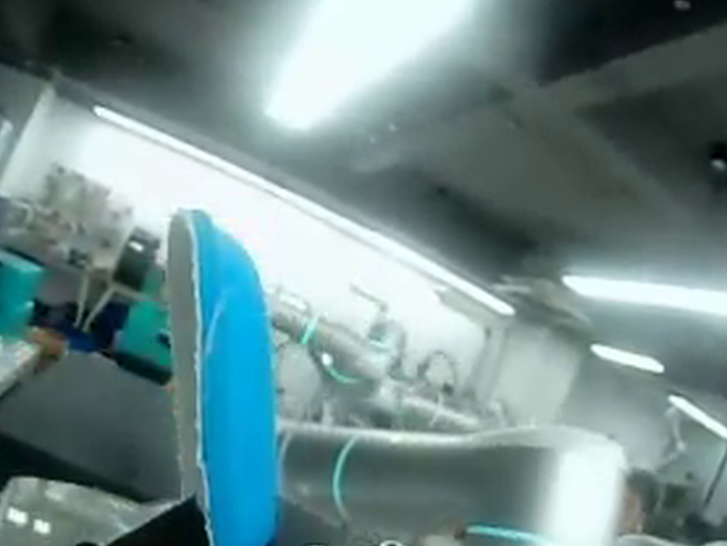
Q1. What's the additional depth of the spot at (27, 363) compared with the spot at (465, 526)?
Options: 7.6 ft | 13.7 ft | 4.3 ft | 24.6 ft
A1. 4.3 ft

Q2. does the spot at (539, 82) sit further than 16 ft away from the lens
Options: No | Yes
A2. No

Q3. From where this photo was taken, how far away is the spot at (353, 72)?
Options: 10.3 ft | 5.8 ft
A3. 10.3 ft

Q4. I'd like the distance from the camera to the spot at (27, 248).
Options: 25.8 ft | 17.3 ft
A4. 17.3 ft

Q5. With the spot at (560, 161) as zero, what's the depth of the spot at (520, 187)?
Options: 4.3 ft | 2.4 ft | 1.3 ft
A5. 2.4 ft

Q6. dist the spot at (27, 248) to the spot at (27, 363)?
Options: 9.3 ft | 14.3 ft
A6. 14.3 ft

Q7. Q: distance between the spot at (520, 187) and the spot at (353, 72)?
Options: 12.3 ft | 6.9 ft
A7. 6.9 ft

